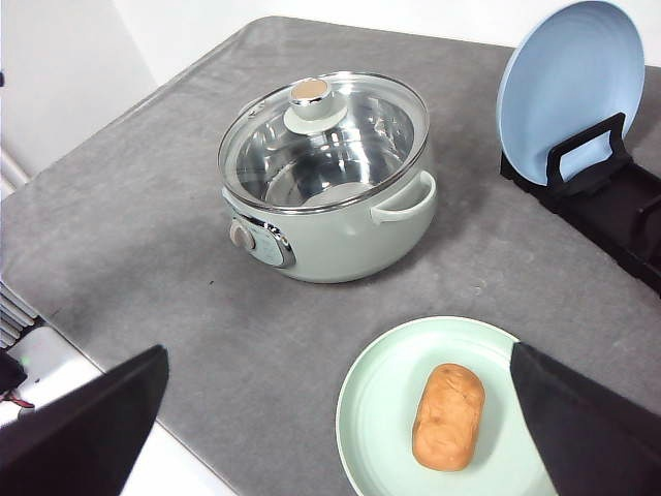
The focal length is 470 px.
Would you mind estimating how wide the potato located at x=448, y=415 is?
5.0 cm

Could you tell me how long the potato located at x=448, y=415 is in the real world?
8.7 cm

